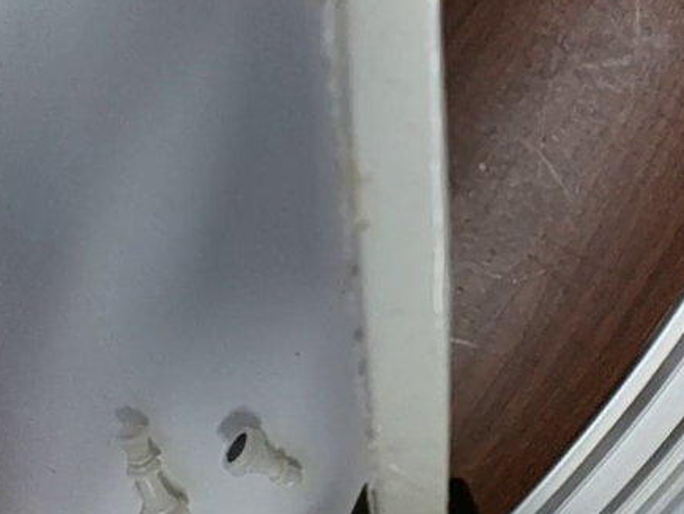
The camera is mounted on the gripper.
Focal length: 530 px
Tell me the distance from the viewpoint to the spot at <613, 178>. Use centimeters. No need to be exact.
15
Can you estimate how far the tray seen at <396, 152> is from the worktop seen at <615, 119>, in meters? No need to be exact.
0.13
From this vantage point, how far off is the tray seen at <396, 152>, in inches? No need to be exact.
2
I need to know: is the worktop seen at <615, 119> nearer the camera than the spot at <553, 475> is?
yes
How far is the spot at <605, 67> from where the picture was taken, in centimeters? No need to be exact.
14
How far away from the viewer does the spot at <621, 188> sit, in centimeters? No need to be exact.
15
